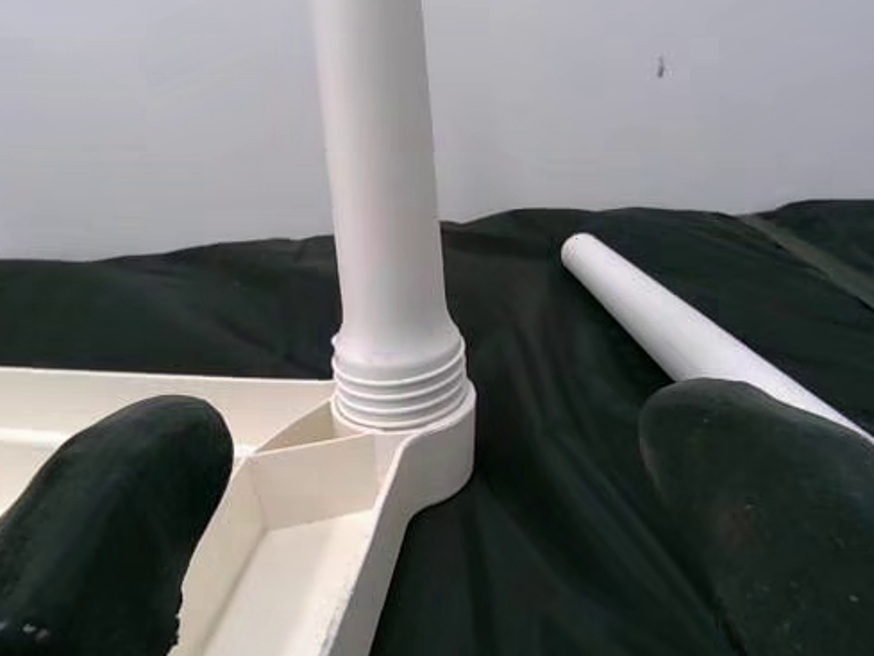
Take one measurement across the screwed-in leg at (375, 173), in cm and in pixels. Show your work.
True size: about 3.4 cm
Edge pixels: (330, 177), (435, 170)
Size in the image = sqrt((435 - 330)^2 + (177 - 170)^2) = 105 px
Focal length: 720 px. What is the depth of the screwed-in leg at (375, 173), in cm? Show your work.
Distance from the camera = focal length * true size / size in the image = 720 * 3.4 / 105 = 23.3 cm
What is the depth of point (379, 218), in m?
0.230
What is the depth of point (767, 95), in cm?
46.6
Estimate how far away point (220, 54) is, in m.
0.498
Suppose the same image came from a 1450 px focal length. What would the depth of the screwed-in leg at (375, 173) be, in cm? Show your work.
Distance from the camera = focal length * true size / size in the image = 1450 * 3.4 / 105 = 47.0 cm
